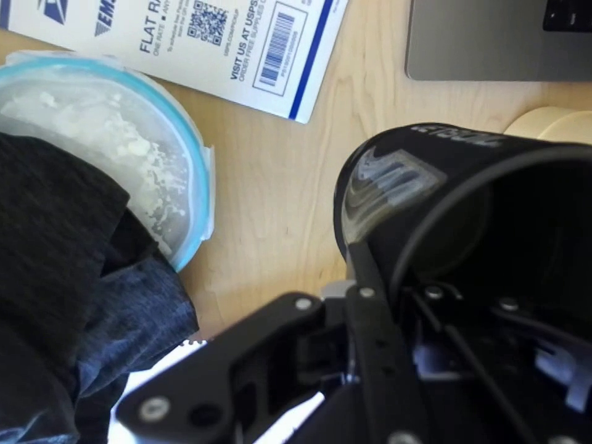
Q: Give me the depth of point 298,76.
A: The depth is 35.6 cm.
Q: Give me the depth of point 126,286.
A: The depth is 28.9 cm.
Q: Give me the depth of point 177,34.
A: The depth is 33.1 cm.
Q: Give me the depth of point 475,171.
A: The depth is 13.4 cm.
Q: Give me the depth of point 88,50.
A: The depth is 32.6 cm.
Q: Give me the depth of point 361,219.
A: The depth is 18.4 cm.
